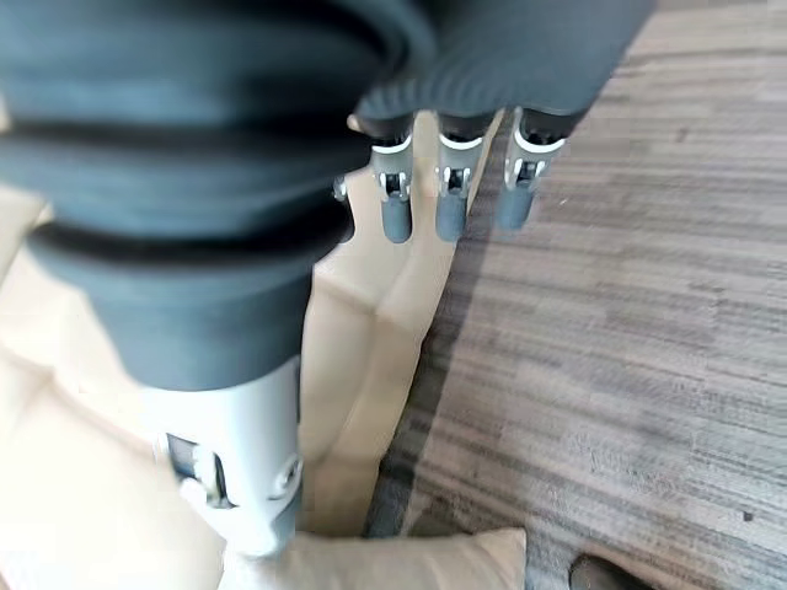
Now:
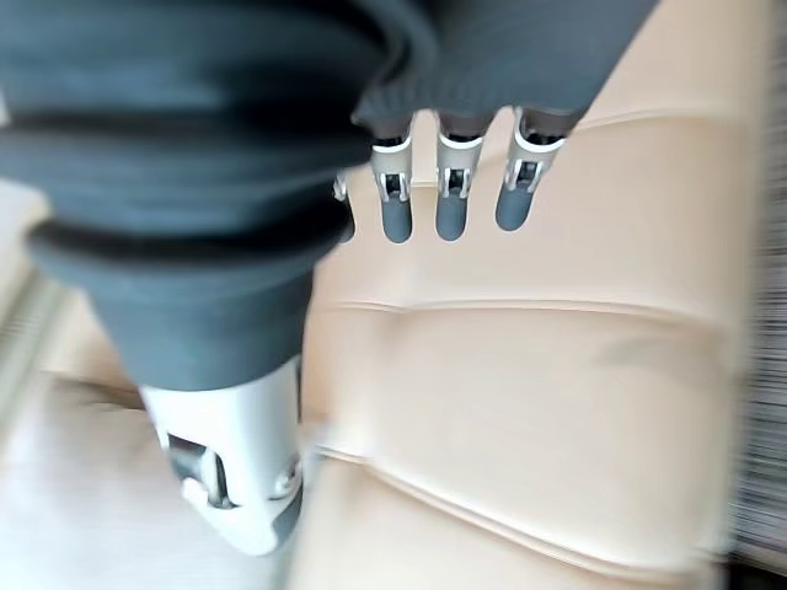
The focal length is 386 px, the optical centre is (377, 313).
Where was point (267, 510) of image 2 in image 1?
on the gripper
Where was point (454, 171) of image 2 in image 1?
on the gripper
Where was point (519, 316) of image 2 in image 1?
hidden
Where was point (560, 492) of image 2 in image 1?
hidden
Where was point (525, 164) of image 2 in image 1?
on the gripper
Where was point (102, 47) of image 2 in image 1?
on the gripper
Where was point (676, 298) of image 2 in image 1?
hidden
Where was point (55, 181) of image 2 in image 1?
on the gripper
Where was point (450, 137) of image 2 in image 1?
on the gripper
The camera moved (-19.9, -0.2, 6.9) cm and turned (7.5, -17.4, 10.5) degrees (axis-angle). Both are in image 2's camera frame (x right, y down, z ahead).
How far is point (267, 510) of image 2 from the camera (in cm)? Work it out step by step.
Same point in image 1: it moves with the camera, so can't triangulate
Depth ≈ 8.5 cm
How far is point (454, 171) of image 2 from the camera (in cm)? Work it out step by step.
Same point in image 1: it moves with the camera, so can't triangulate
Depth ≈ 15.9 cm
